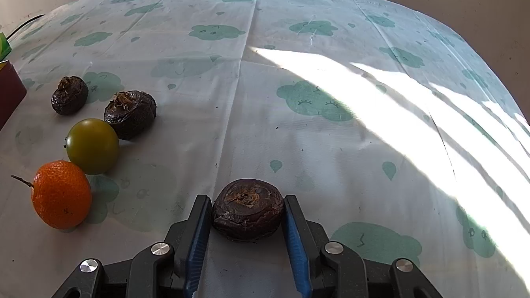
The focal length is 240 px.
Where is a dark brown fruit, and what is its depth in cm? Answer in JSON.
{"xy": [249, 210], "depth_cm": 10.5}
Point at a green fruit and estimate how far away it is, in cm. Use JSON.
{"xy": [91, 141], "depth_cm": 12.1}
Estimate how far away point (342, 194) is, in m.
0.132
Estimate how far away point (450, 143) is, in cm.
15.5
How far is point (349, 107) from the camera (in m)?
0.178
